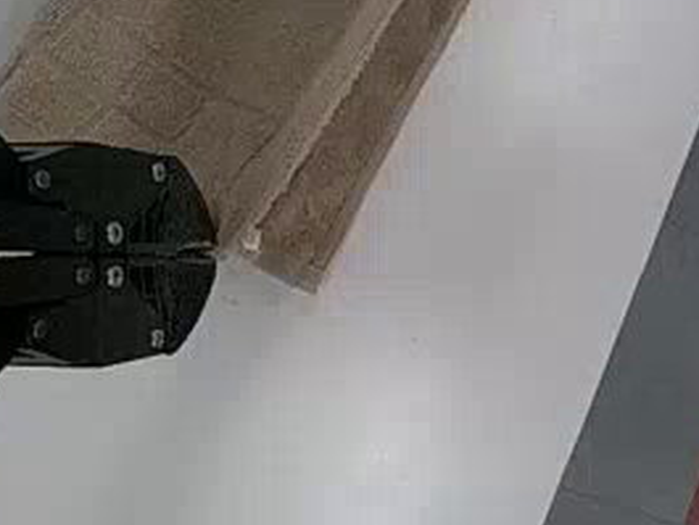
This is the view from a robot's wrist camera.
Input: Quick one: depth of the towel at pixel (193, 56) (mm)? Return JSON.
Output: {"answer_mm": 258}
Input: With point (188, 404) as zero, what's the depth of point (639, 357) (mm)? Return JSON.
Output: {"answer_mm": 1267}
Input: For this image, determine the depth of point (671, 455). I need it in mm. Return JSON.
Output: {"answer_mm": 1662}
Input: I want to know how far point (484, 146) is from the camera. I need it in mm. Return JSON.
Output: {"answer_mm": 344}
Input: Point (170, 489) is how far from the camera (mm)? Return JSON.
Output: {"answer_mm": 295}
Input: Report the point-to-point distance between point (639, 357) and point (170, 489). I need it in mm. Return JSON.
Output: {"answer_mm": 1572}
Input: From where this photo was taken, how far away is point (673, 433) (mm)? Return JSON.
Output: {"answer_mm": 1655}
